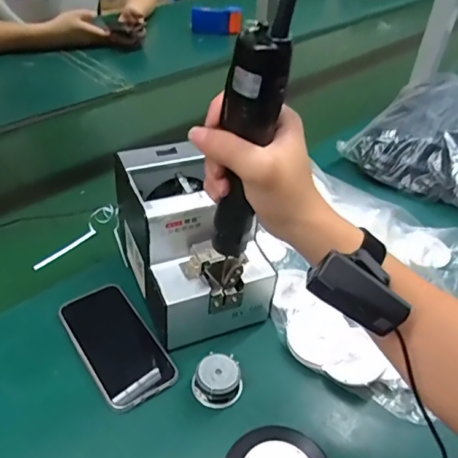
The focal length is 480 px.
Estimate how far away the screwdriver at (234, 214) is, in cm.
39.9
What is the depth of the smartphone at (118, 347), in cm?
50.6
